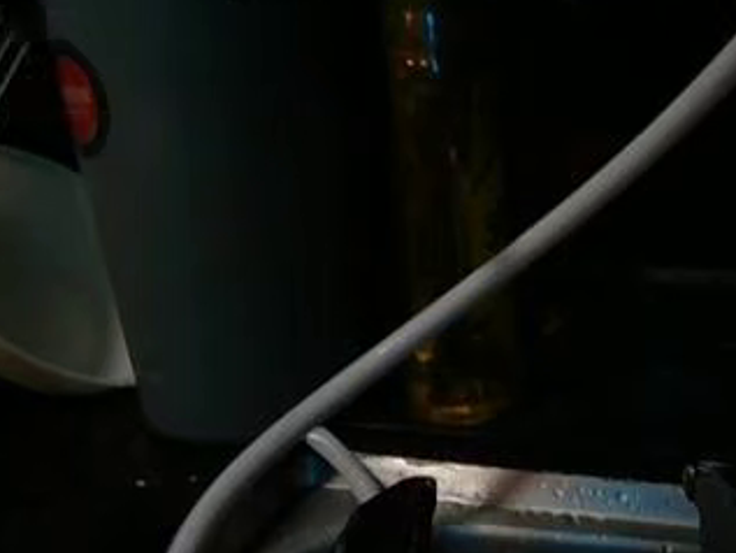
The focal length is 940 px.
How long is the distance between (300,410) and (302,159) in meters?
0.112

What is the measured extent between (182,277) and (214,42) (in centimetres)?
10.0

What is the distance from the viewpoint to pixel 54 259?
54.5 cm

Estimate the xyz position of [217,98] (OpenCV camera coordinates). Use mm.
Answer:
(-59, -70, 398)

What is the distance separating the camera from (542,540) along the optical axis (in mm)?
397

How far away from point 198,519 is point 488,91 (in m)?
0.213

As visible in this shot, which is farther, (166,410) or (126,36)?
(166,410)

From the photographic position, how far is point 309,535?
16.37 inches

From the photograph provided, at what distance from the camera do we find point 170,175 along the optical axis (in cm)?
40.9

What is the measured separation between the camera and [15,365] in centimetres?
47.7

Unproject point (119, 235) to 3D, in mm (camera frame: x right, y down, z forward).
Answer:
(-106, -17, 432)

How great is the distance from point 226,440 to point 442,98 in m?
0.184

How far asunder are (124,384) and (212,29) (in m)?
0.207

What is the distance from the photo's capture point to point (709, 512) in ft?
0.313

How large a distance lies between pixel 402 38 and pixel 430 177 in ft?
0.193

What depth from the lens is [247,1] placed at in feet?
1.269

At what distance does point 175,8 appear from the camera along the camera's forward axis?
383mm

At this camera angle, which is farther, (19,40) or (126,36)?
(19,40)

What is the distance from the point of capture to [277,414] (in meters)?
0.445

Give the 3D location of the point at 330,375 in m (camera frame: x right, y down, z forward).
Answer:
(-0.016, 0.047, 0.454)
